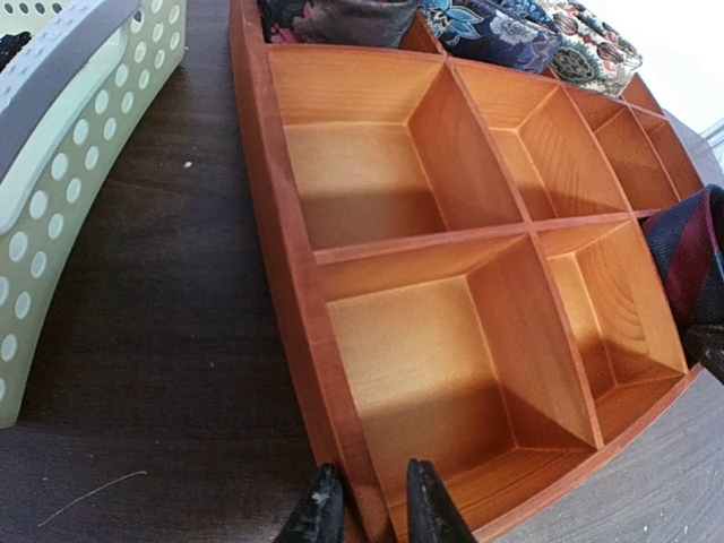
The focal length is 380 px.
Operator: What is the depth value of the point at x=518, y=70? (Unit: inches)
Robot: approximately 6.7in
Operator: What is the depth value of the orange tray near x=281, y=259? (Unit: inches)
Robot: approximately 4.2in
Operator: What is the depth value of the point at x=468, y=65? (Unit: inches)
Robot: approximately 6.3in
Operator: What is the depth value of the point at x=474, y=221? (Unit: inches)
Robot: approximately 6.2in
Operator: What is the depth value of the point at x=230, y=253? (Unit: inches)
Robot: approximately 5.6in
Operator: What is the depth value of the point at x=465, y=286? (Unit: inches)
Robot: approximately 6.5in
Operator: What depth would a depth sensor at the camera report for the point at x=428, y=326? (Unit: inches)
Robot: approximately 6.1in
